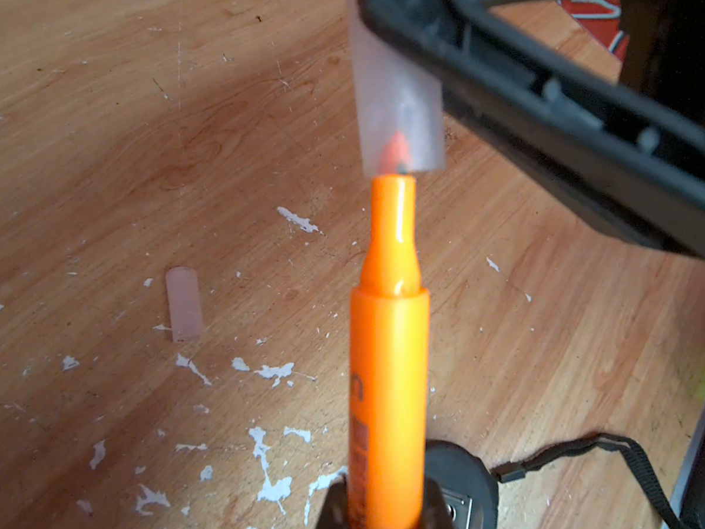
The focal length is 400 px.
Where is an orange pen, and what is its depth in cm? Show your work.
Pixel: (387, 299)
Edges: (350, 388), (426, 389)
Size in the image = sqrt((426 - 350)**2 + (389 - 388)**2) = 76 px
Physical size ~ 1.4 cm
Depth = focal length * physical size / size in the image = 400 * 1.4 / 76 = 7.4 cm
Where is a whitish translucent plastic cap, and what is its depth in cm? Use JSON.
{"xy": [395, 88], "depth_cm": 6.7}
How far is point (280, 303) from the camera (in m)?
0.235
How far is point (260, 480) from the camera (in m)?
0.202
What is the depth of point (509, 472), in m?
0.228
